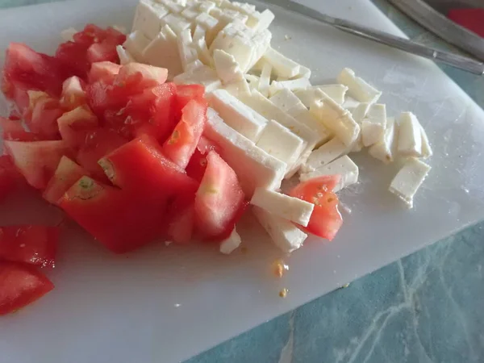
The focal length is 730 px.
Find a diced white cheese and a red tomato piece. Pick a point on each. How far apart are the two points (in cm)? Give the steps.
Diced white cheese: pixel (244, 156), depth ≈ 27.2 cm
Red tomato piece: pixel (111, 215), depth ≈ 26.1 cm
Difference across the image ≈ 5.2 cm
Depth difference = 27.2 - 26.1 = 1.1 cm
Distance = √(difference across the image² + depth difference²) = √(5.2² + 1.1²) = 5.3 cm
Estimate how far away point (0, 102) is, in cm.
30.8
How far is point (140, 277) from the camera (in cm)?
26.6
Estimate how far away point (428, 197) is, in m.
0.297
